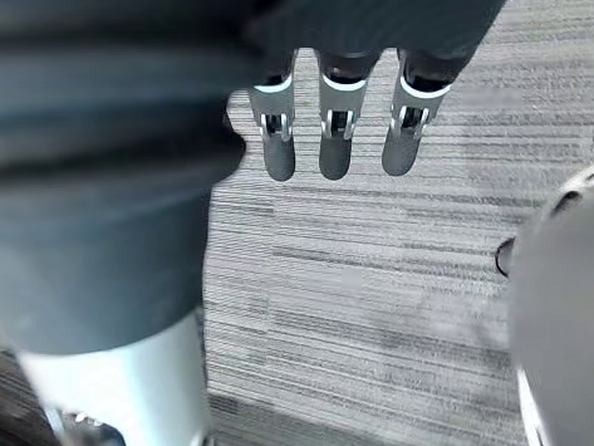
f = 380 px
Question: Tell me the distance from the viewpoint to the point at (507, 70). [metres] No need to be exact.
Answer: around 0.53 metres

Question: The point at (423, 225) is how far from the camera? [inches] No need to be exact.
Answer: around 23 inches

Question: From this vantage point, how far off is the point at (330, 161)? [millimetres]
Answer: around 186 millimetres

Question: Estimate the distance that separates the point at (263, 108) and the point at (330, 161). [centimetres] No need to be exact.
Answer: around 5 centimetres

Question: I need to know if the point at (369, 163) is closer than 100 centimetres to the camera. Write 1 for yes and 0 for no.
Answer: 1

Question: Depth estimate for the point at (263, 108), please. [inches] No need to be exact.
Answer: around 6 inches

